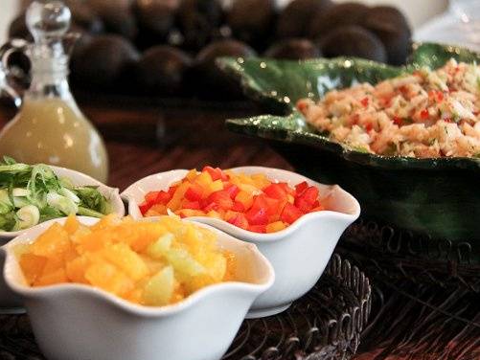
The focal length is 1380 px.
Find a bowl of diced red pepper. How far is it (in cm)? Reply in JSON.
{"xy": [258, 217], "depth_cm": 72.2}
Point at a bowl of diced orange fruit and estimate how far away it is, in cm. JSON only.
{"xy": [133, 290], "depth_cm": 61.8}
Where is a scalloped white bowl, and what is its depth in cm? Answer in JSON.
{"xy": [133, 325], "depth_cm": 61.1}
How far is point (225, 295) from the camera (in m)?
0.624
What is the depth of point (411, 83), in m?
0.905
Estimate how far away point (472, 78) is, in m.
0.904
